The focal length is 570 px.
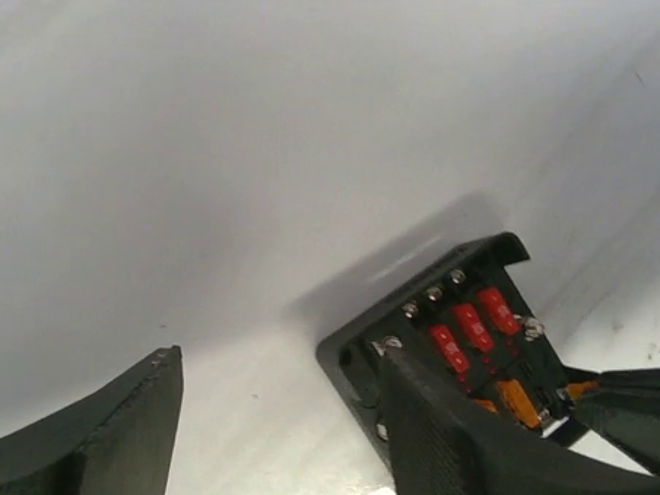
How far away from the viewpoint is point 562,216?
0.897ft

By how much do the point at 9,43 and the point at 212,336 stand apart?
0.451 feet

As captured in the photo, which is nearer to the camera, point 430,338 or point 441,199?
point 430,338

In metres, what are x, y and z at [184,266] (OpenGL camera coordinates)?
(-0.058, -0.008, -0.222)

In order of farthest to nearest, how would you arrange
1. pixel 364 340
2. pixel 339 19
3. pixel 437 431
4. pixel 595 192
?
pixel 595 192
pixel 339 19
pixel 364 340
pixel 437 431

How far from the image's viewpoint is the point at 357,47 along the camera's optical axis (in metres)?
0.254

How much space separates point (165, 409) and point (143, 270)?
0.334 feet

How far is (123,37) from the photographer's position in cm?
22.6

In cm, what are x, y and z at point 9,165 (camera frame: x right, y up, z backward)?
(-12.1, 3.1, -20.8)

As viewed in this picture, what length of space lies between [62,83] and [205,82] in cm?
5.6

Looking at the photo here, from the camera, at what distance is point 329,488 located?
0.748 ft

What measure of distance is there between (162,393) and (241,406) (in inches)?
4.03

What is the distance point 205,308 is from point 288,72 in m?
0.105

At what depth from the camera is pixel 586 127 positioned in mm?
282

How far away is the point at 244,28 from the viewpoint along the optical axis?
9.48 inches

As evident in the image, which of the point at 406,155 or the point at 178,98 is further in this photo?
the point at 406,155

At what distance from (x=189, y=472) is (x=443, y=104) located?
0.190 m

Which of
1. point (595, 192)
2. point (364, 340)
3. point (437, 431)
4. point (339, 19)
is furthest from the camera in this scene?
point (595, 192)

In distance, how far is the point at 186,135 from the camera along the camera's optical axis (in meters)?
0.229

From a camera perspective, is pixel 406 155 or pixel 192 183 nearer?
pixel 192 183

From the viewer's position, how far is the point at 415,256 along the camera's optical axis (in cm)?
25.0

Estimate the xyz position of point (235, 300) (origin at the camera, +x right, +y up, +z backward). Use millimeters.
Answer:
(-38, -21, -226)

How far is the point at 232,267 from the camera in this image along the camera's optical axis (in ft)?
0.747
